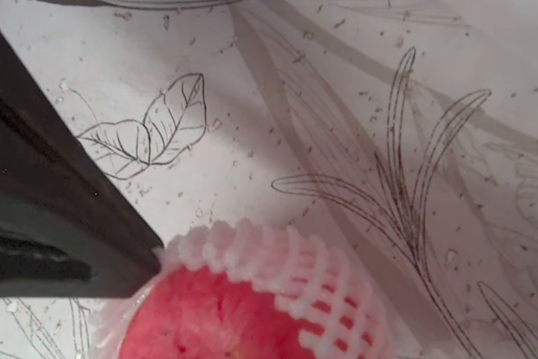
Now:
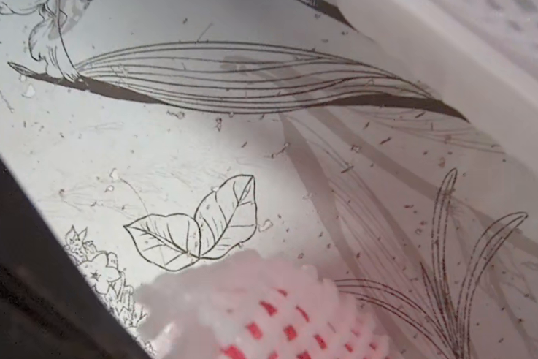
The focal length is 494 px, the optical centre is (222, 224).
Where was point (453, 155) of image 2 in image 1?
[412, 33]
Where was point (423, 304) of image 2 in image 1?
[377, 196]
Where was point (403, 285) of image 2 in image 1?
[356, 177]
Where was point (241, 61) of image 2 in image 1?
out of view
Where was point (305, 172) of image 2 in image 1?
[255, 66]
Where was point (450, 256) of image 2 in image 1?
[406, 143]
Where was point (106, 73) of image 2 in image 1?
out of view
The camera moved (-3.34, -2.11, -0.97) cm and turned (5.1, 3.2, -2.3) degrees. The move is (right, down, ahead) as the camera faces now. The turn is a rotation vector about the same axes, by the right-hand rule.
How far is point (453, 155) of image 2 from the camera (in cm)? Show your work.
In image 1: (412, 33)
Lens distortion: small, but non-square pixels can throw off triangulation
Depth ~ 20.9 cm
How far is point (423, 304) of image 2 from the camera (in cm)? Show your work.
In image 1: (377, 196)
Lens distortion: small, but non-square pixels can throw off triangulation
Depth ~ 20.0 cm
